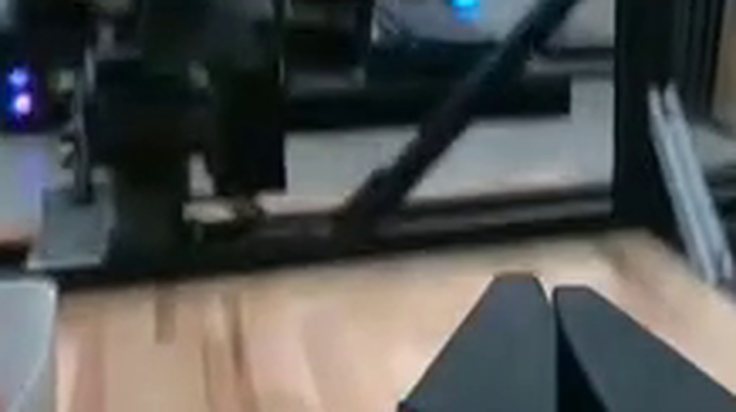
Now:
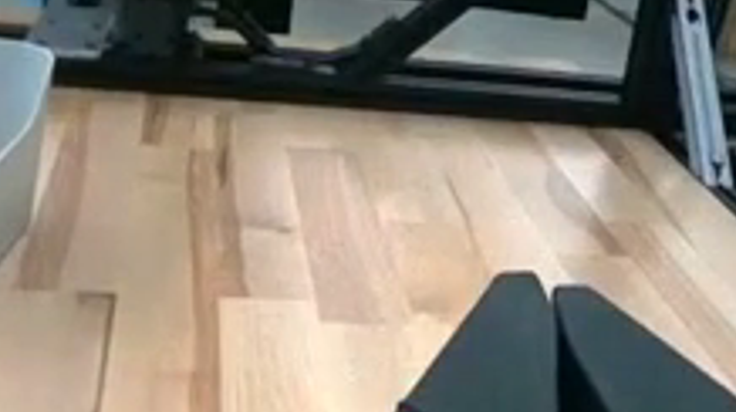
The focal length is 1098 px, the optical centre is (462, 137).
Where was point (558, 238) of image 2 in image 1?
hidden
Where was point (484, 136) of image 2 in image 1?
[485, 271]
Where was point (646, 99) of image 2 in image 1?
[638, 202]
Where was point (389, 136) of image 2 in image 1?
[395, 284]
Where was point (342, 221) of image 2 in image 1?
[359, 389]
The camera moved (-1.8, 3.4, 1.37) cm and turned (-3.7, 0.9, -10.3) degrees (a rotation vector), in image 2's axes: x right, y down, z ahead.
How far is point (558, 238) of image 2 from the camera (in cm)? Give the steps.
Same point in image 1: hidden, so can't triangulate
Estimated depth ≈ 48.1 cm
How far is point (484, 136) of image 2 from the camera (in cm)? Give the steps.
Same point in image 1: (485, 271)
Lens distortion: small
Without the rotation = (485, 271) rotated by (3.7, -0.9, 10.3) degrees = (450, 200)
Disparity in y = 200 - 136 = 64 px
Pixels from centre = 200 - 137 = 63 px
Depth = (focal length × move down - pixels from centre × move ahead) / disparity = (1098 × 3.4 - 63 × 1.37) / 64 = (3733.2 - 86.31) / 64 = 3646.89 / 64 = 57.0 cm
